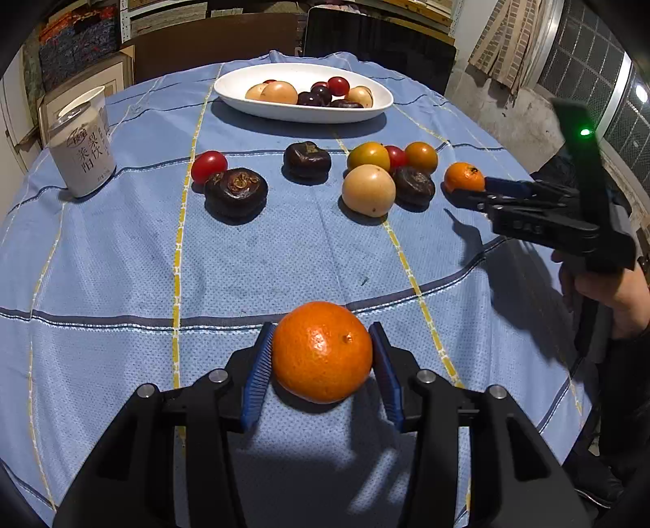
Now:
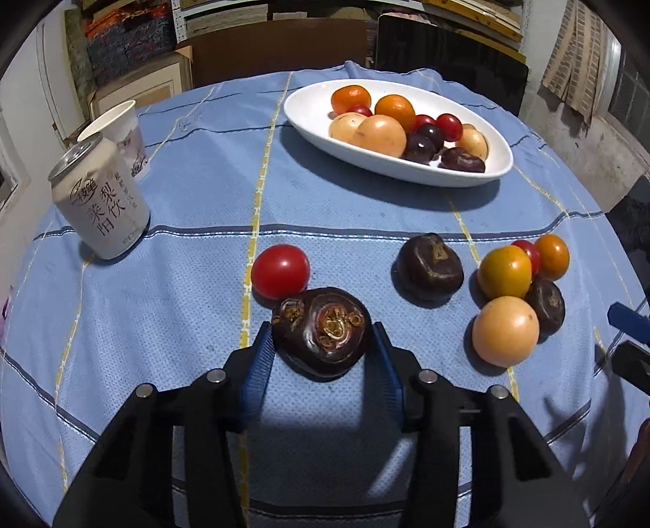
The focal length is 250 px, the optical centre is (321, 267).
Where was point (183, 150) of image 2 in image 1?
[137, 124]
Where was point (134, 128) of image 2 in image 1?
[103, 107]
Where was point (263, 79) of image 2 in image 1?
[198, 71]
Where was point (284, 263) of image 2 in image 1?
[211, 158]
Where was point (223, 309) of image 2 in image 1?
[170, 200]
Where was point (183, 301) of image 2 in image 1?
[143, 202]
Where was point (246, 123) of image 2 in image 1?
[186, 102]
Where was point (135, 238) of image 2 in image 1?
[106, 178]
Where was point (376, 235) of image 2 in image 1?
[272, 152]
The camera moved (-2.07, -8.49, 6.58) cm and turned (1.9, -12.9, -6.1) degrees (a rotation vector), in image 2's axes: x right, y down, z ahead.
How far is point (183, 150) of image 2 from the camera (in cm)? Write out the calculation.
Match in image 1: (137, 124)
Lens distortion: too large to triangulate
Depth by eye: about 23.5 cm
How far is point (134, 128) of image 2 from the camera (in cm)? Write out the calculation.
Match in image 1: (103, 107)
Lens distortion: too large to triangulate
Depth by eye: about 17.0 cm
